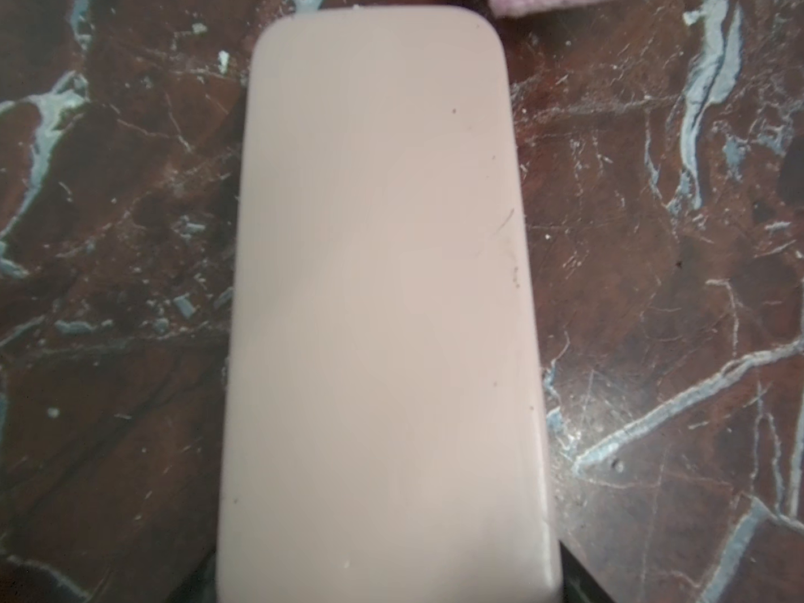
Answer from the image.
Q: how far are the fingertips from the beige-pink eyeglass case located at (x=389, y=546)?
3.2 cm

